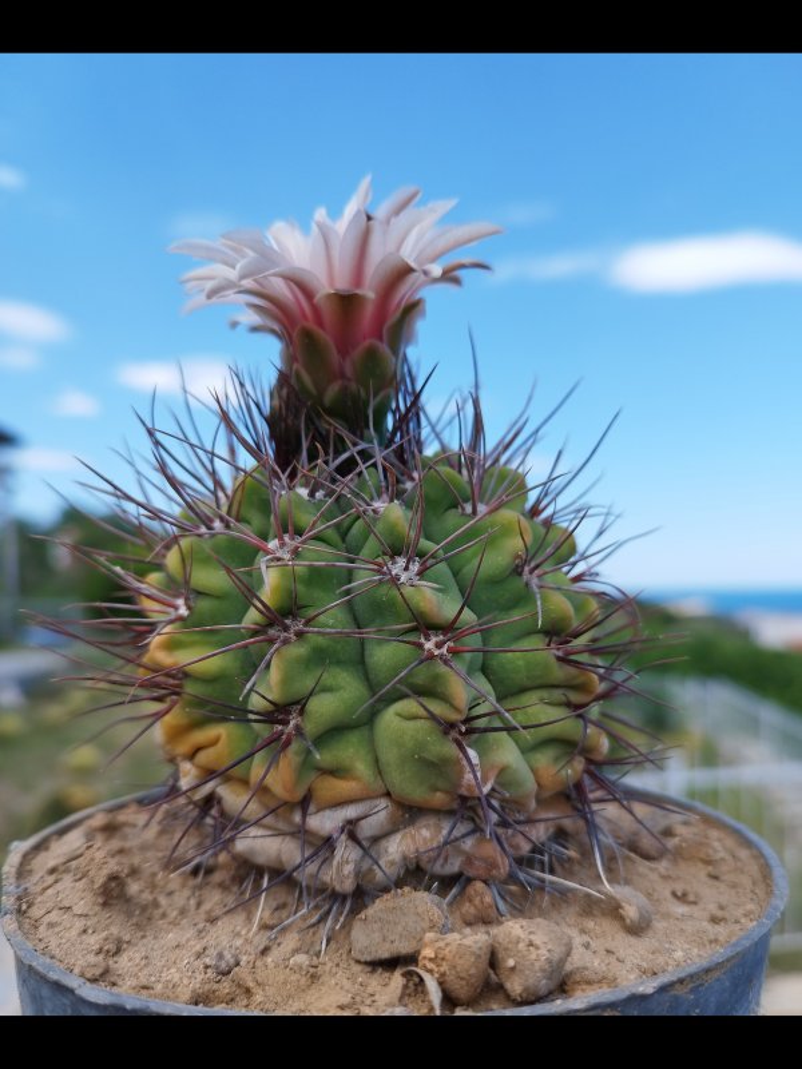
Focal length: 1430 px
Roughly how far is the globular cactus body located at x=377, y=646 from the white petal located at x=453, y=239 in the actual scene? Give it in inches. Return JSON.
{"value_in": 3.6}
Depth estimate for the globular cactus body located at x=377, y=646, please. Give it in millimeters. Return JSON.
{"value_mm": 279}
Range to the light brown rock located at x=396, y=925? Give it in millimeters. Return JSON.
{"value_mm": 271}
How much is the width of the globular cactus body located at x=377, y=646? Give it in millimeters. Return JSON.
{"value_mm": 89}
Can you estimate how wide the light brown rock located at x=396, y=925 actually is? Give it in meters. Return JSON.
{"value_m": 0.013}
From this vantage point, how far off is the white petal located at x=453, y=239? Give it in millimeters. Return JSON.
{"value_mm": 310}
